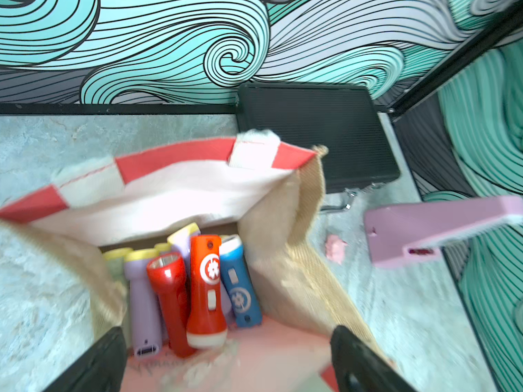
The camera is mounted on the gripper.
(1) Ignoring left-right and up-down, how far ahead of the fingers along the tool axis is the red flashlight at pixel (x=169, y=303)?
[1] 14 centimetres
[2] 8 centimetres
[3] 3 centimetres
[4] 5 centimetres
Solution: 1
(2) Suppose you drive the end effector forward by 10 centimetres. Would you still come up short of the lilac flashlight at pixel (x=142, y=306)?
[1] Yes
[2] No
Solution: 1
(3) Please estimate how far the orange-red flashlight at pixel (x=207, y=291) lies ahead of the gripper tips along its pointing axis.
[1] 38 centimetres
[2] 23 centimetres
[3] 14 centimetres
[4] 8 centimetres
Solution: 3
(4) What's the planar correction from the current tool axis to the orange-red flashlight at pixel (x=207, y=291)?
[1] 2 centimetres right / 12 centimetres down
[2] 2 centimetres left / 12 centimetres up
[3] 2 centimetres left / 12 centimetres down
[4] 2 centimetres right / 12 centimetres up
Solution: 3
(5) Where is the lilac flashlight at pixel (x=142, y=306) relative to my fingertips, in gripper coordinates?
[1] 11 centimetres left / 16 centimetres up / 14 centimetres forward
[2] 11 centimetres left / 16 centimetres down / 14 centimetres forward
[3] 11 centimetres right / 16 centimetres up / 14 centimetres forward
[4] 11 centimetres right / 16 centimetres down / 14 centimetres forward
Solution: 2
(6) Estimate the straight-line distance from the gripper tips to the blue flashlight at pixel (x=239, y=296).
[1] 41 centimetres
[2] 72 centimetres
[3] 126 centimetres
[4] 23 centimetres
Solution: 4
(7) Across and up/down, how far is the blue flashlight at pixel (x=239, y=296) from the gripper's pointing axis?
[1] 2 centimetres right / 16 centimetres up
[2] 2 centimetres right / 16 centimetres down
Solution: 2
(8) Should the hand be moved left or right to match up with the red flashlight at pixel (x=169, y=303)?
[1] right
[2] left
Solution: 2
